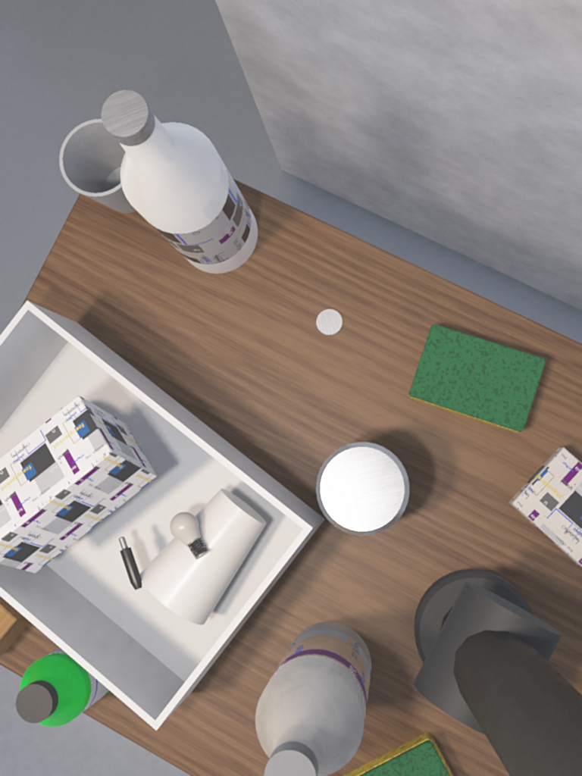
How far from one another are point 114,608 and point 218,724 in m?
0.141

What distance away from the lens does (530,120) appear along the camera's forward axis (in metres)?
0.901

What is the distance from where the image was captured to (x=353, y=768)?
2.675ft

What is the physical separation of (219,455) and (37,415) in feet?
0.767

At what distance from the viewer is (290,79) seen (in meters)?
1.122

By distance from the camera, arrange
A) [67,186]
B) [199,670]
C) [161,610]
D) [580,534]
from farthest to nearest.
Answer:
1. [67,186]
2. [161,610]
3. [580,534]
4. [199,670]

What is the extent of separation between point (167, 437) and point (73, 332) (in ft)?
0.447

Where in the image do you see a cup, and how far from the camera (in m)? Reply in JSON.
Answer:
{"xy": [95, 164], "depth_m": 0.855}

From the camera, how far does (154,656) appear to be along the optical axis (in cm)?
84.0

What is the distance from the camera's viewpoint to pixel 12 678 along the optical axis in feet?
5.079

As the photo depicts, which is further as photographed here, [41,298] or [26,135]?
[26,135]

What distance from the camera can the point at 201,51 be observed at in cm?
160.3

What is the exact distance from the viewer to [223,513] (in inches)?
30.83

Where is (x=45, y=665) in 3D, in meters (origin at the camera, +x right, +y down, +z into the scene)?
(-0.201, 0.227, 0.754)

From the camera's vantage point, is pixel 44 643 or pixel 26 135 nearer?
pixel 44 643

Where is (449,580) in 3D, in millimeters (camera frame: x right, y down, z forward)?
(135, 165, 788)

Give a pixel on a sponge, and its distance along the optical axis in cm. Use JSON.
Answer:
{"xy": [477, 378], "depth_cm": 80.5}

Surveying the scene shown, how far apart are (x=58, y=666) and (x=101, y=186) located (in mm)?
437

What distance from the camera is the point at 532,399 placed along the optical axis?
79.8cm
